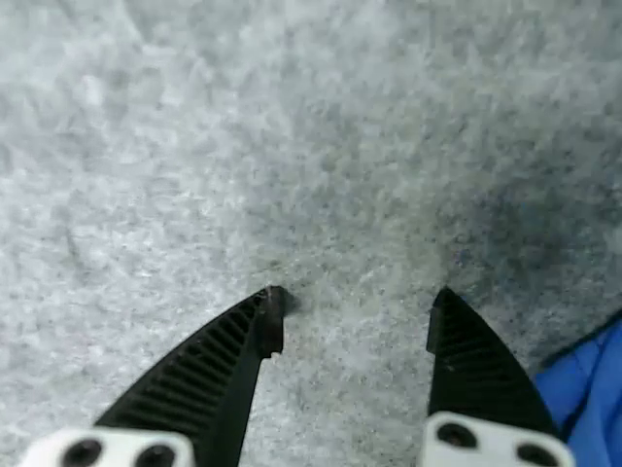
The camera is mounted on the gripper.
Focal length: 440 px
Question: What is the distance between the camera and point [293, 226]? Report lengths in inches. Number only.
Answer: 4.5

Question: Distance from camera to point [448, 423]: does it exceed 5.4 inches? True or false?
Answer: false

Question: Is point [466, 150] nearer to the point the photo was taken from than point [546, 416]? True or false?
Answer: false

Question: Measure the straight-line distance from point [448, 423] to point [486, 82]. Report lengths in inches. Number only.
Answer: 2.8

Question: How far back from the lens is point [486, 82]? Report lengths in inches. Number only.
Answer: 3.9

